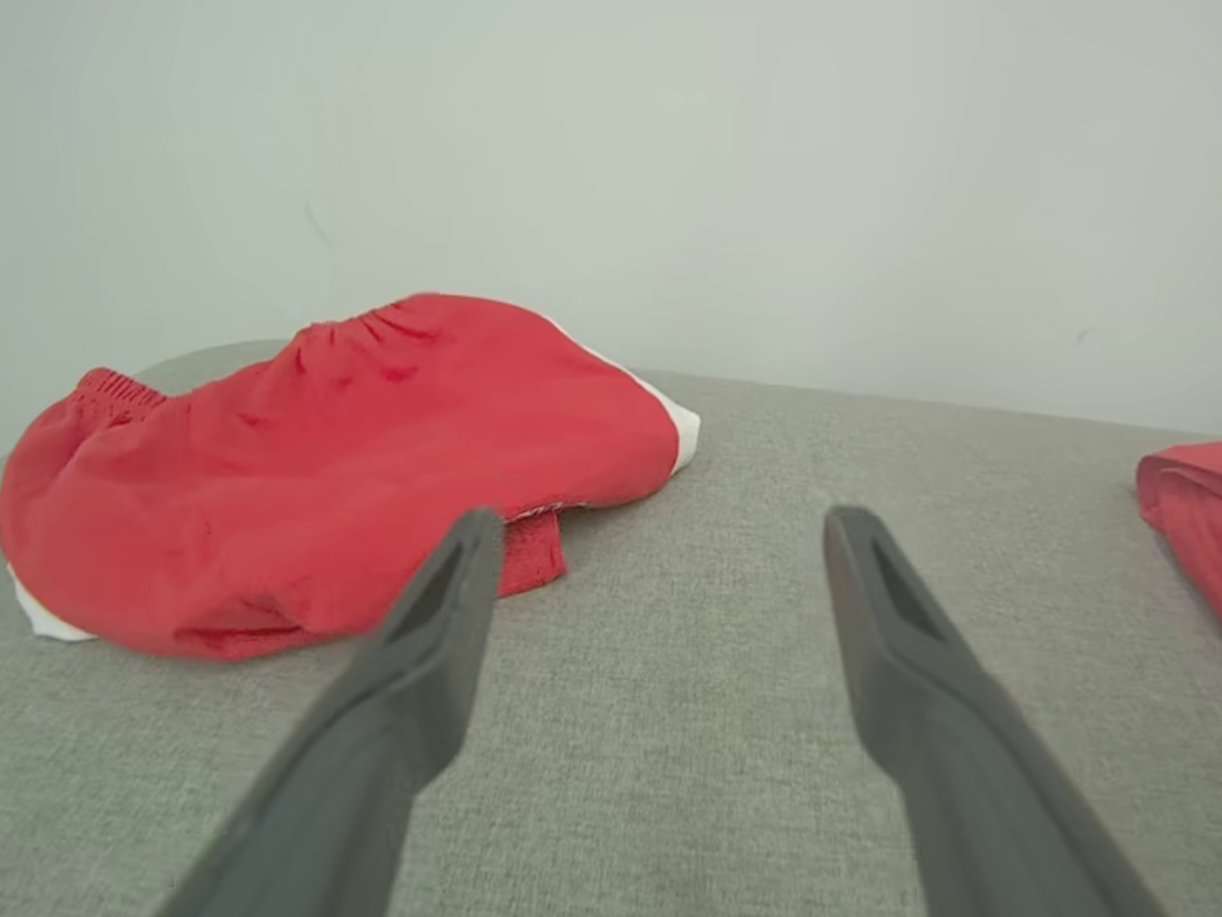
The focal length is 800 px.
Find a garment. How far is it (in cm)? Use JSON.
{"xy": [227, 514], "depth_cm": 25.0}
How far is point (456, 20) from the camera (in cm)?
52.8
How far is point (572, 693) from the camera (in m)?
0.23
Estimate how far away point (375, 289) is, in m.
0.62
